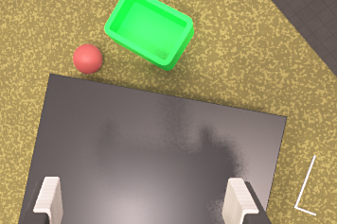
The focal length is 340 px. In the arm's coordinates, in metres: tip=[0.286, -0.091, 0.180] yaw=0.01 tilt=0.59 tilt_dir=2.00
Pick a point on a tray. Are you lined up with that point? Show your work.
Tray: pixel (150, 28)
Spot straight below the gripper: (179, 171)
Gap right in the picture ≈ -0.050 m
Gap up in the picture ≈ 0.183 m
Picture right, in the arm's axes = (cos(yaw), sin(yaw)) = (cos(0.01), sin(0.01)) = (1.000, 0.010)
Picture up, in the arm's axes = (-sin(yaw), cos(yaw)) = (-0.010, 1.000)
Move = gap right * picture right + gap up * picture up = -0.050 * (1.000, 0.010) + 0.183 * (-0.010, 1.000) = (-0.052, 0.182) m
Goal = tip + move = (0.286, -0.091) + (-0.052, 0.182) = (0.234, 0.091) m
Distance to move = sqrt((-0.052)^2 + 0.182^2) = 0.189 m
Lined up (within 0.02 m)? 0.189 >= 0.02, so no
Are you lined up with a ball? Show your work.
Ball: pixel (87, 59)
Spot straight below the gripper: (179, 171)
Gap right in the picture ≈ -0.126 m
Gap up in the picture ≈ 0.136 m
Picture right, in the arm's axes = (cos(yaw), sin(yaw)) = (cos(0.01), sin(0.01)) = (1.000, 0.010)
Picture up, in the arm's axes = (-sin(yaw), cos(yaw)) = (-0.010, 1.000)
Move = gap right * picture right + gap up * picture up = -0.126 * (1.000, 0.010) + 0.136 * (-0.010, 1.000) = (-0.127, 0.135) m
Goal = tip + move = (0.286, -0.091) + (-0.127, 0.135) = (0.159, 0.044) m
Distance to move = sqrt((-0.127)^2 + 0.135^2) = 0.185 m
Lined up (within 0.02 m)? 0.185 >= 0.02, so no
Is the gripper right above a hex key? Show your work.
Hex key: pixel (302, 189)
Spot straight below the gripper: (179, 171)
Gap right in the picture ≈ 0.136 m
Gap up in the picture ≈ -0.024 m
Picture right, in the arm's axes = (cos(yaw), sin(yaw)) = (cos(0.01), sin(0.01)) = (1.000, 0.010)
Picture up, in the arm's axes = (-sin(yaw), cos(yaw)) = (-0.010, 1.000)
Move = gap right * picture right + gap up * picture up = 0.136 * (1.000, 0.010) + (-0.024) * (-0.010, 1.000) = (0.136, -0.023) m
Goal = tip + move = (0.286, -0.091) + (0.136, -0.023) = (0.422, -0.114) m
Distance to move = sqrt(0.136^2 + (-0.023)^2) = 0.138 m
Lined up (within 0.02 m)? 0.138 >= 0.02, so no
